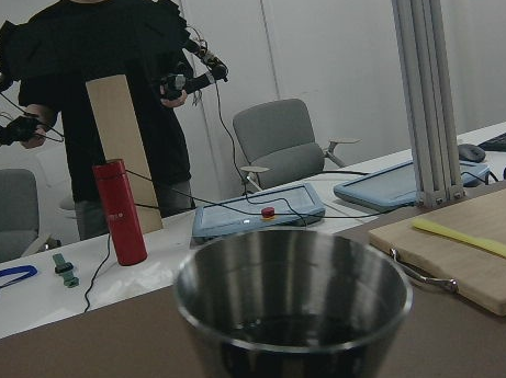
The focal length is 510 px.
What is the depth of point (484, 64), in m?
2.551
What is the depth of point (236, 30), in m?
2.606
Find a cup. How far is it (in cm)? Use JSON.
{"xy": [294, 313], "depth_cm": 22.9}
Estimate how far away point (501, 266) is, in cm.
52.1
